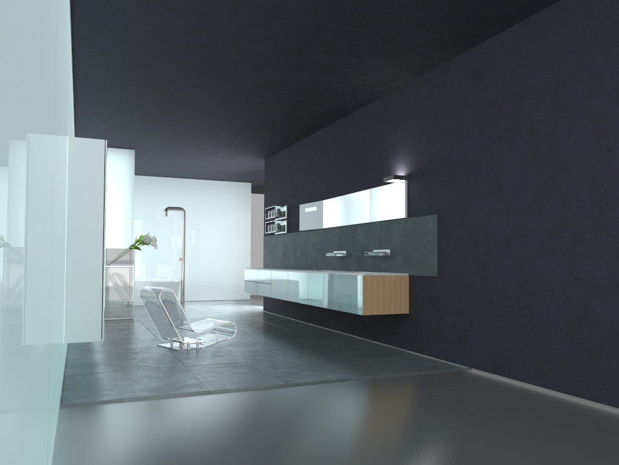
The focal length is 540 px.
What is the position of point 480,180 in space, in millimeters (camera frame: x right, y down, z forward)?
(1980, -739, 6192)

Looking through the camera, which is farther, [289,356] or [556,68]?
[289,356]

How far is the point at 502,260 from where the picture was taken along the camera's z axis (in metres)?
5.86

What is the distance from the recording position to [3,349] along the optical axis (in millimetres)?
1038

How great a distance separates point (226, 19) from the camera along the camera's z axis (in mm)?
5658

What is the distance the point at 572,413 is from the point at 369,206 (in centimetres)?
463

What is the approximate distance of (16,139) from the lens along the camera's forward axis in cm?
117

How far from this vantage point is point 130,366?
20.6 feet

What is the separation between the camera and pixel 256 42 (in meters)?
6.25

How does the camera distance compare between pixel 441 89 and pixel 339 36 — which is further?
pixel 441 89

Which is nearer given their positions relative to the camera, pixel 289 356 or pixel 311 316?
pixel 289 356

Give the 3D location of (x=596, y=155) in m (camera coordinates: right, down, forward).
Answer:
(2.58, -0.79, 4.80)

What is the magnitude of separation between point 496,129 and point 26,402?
5563 mm

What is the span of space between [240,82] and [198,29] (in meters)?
1.76

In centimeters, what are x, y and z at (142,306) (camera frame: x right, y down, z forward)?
(-456, 169, 1467)

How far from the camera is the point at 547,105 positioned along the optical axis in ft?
17.4

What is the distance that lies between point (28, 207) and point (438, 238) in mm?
5944

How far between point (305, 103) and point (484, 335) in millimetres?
4646

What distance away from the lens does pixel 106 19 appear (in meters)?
5.66

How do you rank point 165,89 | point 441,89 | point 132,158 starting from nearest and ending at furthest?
point 441,89, point 165,89, point 132,158

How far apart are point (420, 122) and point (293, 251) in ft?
16.2

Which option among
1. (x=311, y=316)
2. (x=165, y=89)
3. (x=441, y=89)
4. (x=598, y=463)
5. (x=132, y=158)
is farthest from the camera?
(x=132, y=158)

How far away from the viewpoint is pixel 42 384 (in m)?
2.22
